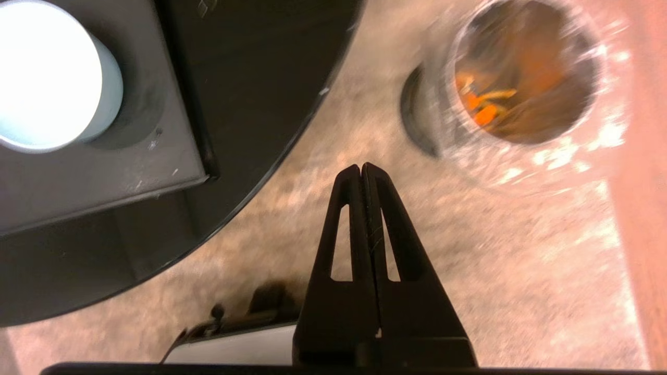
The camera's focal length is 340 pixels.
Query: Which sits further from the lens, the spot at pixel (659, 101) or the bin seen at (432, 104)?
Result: spot at pixel (659, 101)
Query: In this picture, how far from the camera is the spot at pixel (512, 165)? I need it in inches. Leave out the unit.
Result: 17.0
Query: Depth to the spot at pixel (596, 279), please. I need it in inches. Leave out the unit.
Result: 29.5
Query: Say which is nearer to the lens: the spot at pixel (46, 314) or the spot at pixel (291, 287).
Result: spot at pixel (46, 314)
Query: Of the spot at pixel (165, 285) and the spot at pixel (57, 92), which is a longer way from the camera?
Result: spot at pixel (165, 285)
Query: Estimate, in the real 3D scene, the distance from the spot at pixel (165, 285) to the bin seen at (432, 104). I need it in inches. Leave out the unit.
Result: 29.0
